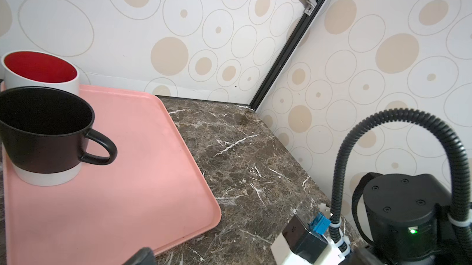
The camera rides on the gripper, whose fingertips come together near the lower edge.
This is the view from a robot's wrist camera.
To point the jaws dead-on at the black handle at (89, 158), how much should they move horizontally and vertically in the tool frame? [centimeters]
left by 23.4 cm, down by 5.3 cm
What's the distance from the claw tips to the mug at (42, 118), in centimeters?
around 35.0 cm
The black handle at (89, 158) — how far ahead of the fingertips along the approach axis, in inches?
around 7.5 in
